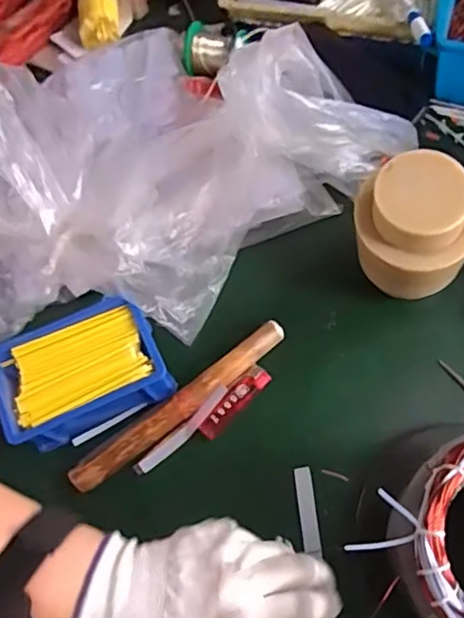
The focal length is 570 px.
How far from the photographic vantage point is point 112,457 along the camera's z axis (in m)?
0.536

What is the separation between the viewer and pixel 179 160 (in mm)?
616

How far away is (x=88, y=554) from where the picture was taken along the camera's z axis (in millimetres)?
321

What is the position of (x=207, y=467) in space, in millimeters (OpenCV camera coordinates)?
(-20, 155, 538)

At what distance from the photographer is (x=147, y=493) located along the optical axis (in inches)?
20.99

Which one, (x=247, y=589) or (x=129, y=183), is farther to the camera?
(x=129, y=183)

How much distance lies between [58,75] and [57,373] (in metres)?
0.376

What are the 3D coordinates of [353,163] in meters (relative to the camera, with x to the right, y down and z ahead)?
(0.138, -0.153, 0.636)

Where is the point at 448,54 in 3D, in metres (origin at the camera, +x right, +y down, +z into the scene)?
(0.241, -0.272, 0.632)

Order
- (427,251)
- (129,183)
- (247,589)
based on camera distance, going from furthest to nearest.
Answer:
(129,183)
(427,251)
(247,589)

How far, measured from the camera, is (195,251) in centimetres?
60.4

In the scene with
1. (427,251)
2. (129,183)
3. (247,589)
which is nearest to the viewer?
(247,589)

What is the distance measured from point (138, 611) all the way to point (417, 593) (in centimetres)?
17.5

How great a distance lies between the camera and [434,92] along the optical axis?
0.697m

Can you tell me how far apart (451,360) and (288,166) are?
26.9 centimetres

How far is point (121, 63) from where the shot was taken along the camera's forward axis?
0.751m

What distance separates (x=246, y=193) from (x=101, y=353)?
22.0cm

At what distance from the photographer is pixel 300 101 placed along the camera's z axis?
53.3cm

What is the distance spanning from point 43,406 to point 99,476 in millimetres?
79

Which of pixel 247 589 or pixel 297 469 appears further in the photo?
pixel 297 469

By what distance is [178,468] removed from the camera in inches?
21.31

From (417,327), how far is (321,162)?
20.7cm

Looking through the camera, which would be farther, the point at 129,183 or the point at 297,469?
the point at 129,183
